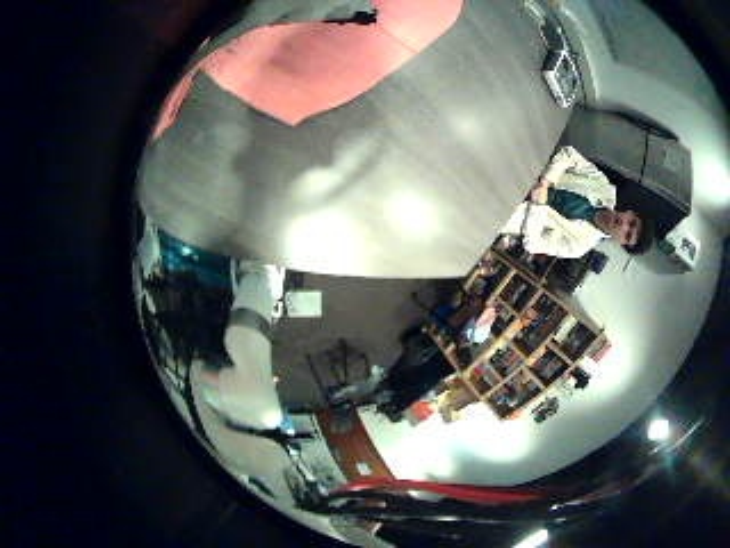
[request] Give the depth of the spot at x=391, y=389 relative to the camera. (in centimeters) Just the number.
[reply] 206.5
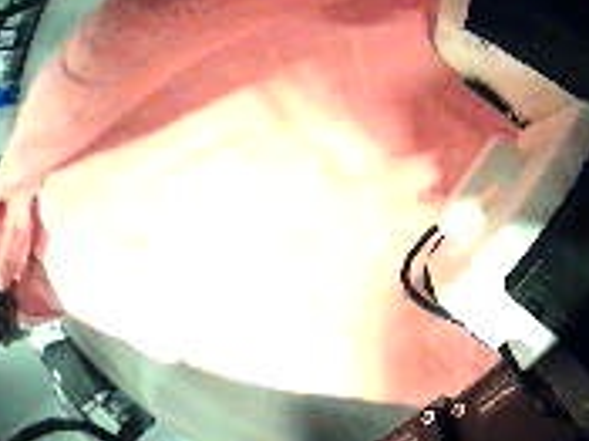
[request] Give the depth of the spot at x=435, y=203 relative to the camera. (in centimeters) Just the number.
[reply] 9.8
